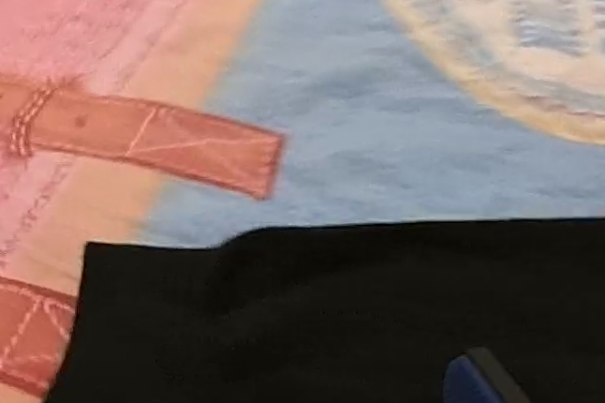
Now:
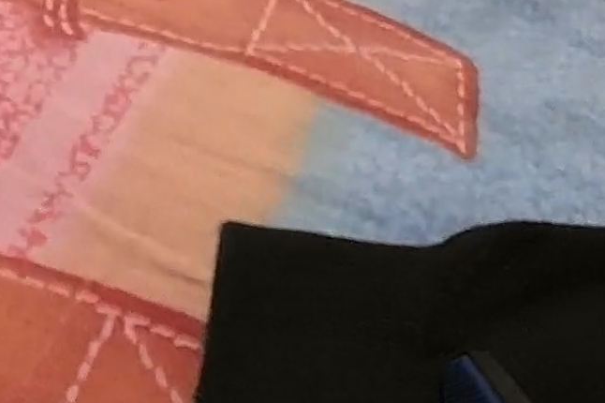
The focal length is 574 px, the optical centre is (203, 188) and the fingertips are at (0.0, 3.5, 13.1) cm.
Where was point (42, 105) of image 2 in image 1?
[8, 195]
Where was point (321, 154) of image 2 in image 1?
[165, 208]
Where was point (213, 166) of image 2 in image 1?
[100, 220]
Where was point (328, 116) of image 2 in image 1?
[173, 186]
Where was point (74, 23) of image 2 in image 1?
[27, 148]
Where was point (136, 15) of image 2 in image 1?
[63, 139]
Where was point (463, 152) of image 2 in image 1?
[260, 196]
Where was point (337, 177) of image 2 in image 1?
[172, 219]
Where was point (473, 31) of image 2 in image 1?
[288, 116]
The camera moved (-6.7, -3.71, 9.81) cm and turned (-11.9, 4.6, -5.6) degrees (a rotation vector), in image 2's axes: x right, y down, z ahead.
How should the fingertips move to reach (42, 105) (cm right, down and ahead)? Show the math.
In image 1: (8, 195)
Lens distortion: too large to triangulate
Depth ≈ 15.1 cm
Right of the camera ≈ -4.4 cm
Down from the camera ≈ -2.3 cm
Offset = (right, down, depth) − fingertips = (-4.4, -2.3, 15.1) − (0.0, 3.5, 13.1) = (-4.4, -5.8, 2.0) cm
If I closed now, would that point be between the fingertips? no
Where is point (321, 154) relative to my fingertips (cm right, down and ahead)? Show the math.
In image 1: (165, 208)
Lens distortion: small
Corrected for the turn = (165, 208) rotated by (11.9, -4.6, 5.6) degrees = (121, 81)
Disparity in x = 121 − 321 = -200 px
Pixels from centre = 121 − 203 = -82 px
Depth = (focal length × move right − pixels from centre × move ahead) ÷ disparity = (574 × (-6.7) − (-82) × 9.81) ÷ (-200) = (-3845.8 − (-804.42)) ÷ (-200) = -3041.38 ÷ (-200) = 15.2 cm
Right of the camera = (x − centre x) × depth ÷ focal length = (321 − 203) × 15.2 ÷ 574 = 3.1 cm
Down from the camera = (y − centre y) × depth ÷ focal length = (154 − 188) × 15.2 ÷ 574 = -0.9 cm
Offset = (right, down, depth) − fingertips = (3.1, -0.9, 15.2) − (0.0, 3.5, 13.1) = (3.1, -4.4, 2.1) cm
If I closed now, would that point be between the fingertips? no
